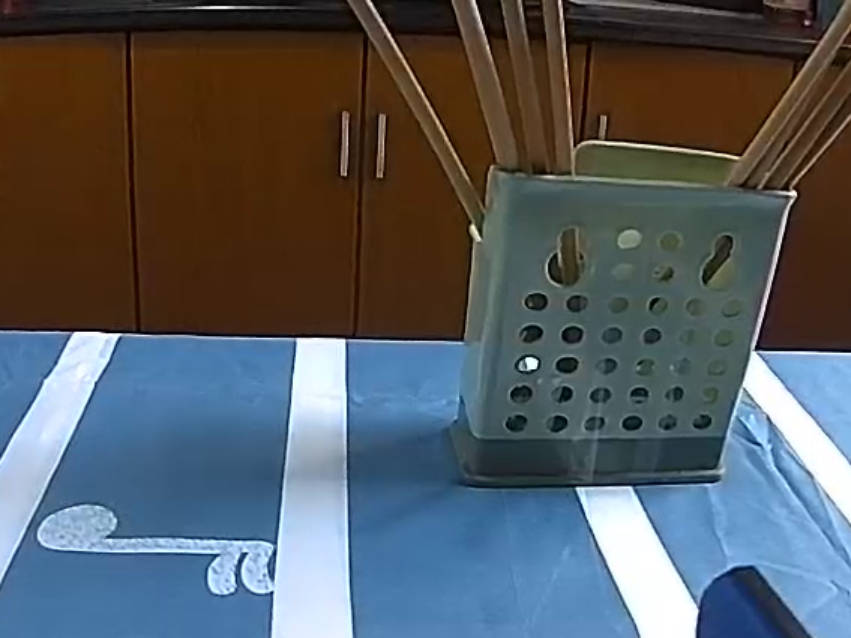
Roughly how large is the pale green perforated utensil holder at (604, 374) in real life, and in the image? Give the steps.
True size ≈ 15.1 cm
Edge pixels: (602, 482), (642, 146)
Apparent size = √((642 − 602)² + (482 − 146)²) = 338 px
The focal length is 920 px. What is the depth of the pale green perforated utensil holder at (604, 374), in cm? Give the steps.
Distance = focal length × true size / apparent size = 920 × 15.1 / 338 = 41.1 cm
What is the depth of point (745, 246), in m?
0.354
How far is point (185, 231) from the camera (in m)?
1.501
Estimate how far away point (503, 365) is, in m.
0.377
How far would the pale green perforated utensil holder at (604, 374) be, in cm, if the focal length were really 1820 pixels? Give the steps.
Distance = focal length × true size / apparent size = 1820 × 15.1 / 338 = 81.3 cm
